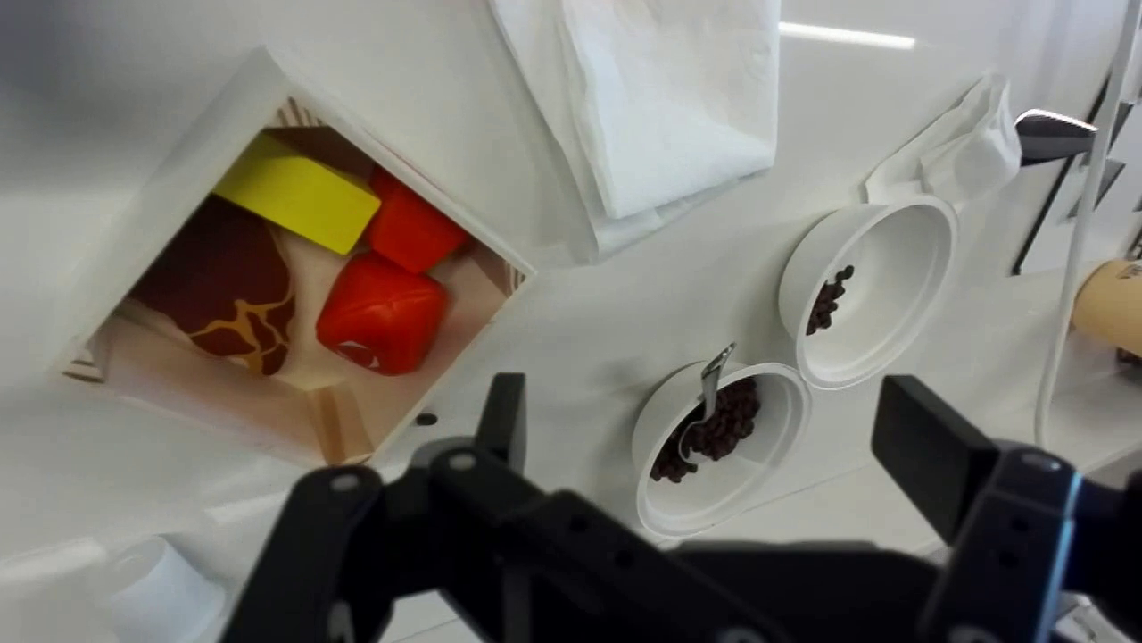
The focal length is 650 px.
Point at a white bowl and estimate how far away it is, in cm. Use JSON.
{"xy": [889, 239], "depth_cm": 48.3}
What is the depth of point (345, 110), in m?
0.281
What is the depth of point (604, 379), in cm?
44.7
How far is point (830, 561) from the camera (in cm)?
9.3
